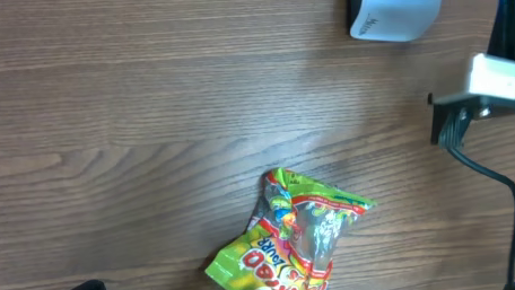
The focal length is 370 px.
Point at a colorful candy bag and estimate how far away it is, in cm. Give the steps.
Location: (278, 256)
Edge pixels: (268, 286), (315, 181)
Span in the image = sqrt((315 - 268)**2 + (286 - 181)**2) = 115 px
Actual span ~ 11.7 cm
Distance from the camera = focal length * actual span / span in the image = 370 * 11.7 / 115 = 37.6 cm
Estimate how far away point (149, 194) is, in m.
0.384
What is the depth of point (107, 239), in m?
0.374
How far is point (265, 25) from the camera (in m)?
0.415
